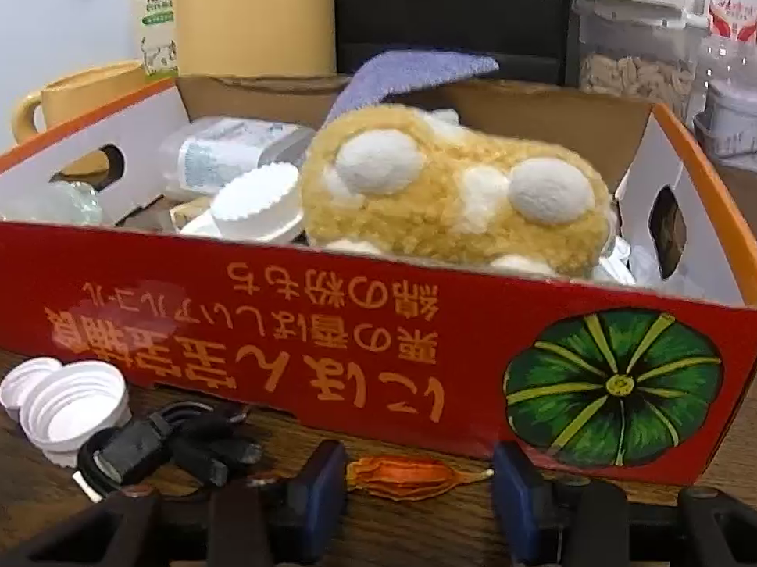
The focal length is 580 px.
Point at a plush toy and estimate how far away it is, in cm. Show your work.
Pixel: (458, 199)
Opposite edges: (301, 166), (614, 214)
Apparent size = sqrt((614 - 301)^2 + (214 - 166)^2) = 317 px
Physical size ≈ 9.8 cm
Depth = focal length * physical size / apparent size = 580 * 9.8 / 317 = 17.9 cm
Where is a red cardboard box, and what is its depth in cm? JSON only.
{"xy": [341, 347], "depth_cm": 16.1}
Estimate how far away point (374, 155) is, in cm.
16.1
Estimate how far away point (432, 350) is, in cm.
15.4
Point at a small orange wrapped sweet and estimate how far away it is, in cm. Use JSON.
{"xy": [412, 474], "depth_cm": 16.4}
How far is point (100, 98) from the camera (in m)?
0.381
